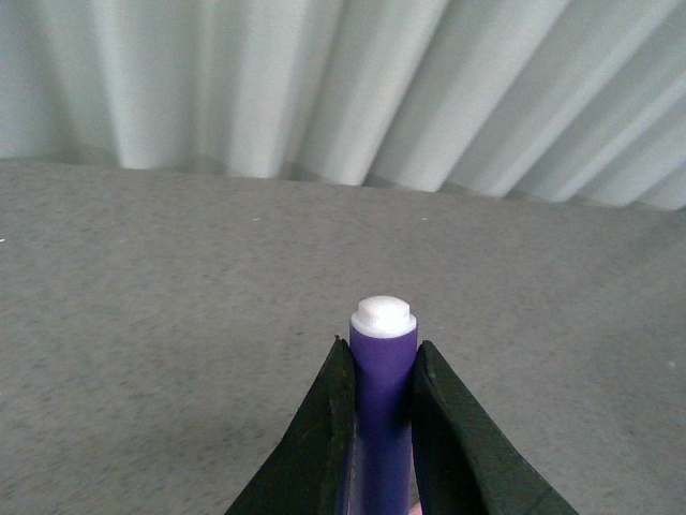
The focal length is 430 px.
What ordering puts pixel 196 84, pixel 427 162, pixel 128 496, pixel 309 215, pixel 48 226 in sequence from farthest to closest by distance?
pixel 427 162
pixel 309 215
pixel 196 84
pixel 48 226
pixel 128 496

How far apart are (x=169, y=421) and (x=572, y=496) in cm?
37.3

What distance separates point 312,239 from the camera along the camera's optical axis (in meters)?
0.51

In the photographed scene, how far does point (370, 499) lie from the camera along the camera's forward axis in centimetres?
10.0

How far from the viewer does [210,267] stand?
0.44 m

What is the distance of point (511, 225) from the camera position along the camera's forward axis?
2.066 feet

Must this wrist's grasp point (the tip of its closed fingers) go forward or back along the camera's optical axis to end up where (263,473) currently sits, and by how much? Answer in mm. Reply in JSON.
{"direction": "back", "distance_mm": 40}

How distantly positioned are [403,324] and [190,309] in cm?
35.1

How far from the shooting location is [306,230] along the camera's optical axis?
0.51 metres

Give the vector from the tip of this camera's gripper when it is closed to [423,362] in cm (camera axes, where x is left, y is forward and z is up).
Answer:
(-0.8, -1.3, 0.1)

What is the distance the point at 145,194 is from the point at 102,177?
5.0 cm

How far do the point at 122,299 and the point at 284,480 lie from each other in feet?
1.25

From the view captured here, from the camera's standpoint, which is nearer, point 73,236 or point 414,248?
point 73,236

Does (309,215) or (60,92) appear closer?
(60,92)

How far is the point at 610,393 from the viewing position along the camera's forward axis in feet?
1.61

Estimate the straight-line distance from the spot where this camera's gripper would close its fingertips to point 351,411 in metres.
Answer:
0.03

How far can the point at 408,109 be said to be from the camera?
53.2cm

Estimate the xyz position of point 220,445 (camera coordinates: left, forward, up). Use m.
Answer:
(0.098, 0.339, -0.145)

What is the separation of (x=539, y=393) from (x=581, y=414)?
50 millimetres

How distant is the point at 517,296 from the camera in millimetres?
543

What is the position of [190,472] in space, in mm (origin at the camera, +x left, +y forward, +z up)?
(116, 322, -158)

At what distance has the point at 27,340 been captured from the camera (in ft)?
1.13

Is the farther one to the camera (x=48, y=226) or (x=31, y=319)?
(x=48, y=226)

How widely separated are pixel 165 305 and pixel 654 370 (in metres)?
0.58

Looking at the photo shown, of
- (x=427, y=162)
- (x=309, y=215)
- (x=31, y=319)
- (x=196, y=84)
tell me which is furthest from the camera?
(x=427, y=162)

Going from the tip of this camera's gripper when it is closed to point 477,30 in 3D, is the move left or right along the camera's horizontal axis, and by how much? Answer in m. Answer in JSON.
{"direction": "right", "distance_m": 0.133}

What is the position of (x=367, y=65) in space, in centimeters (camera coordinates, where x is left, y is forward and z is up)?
(-2.6, 45.2, 20.9)
